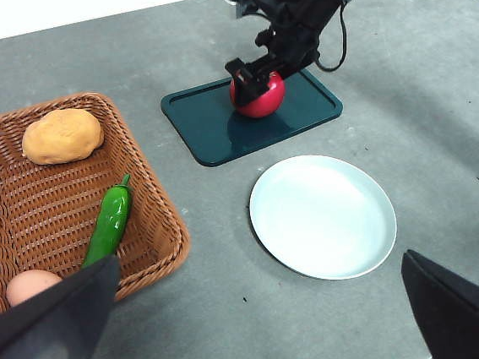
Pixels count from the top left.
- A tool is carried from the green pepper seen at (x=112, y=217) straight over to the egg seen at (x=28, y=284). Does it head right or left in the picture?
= left
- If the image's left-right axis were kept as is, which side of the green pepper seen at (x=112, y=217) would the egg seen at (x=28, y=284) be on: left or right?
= left
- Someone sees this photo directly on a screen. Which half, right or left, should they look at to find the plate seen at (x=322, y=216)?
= right
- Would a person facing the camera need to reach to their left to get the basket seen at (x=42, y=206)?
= no
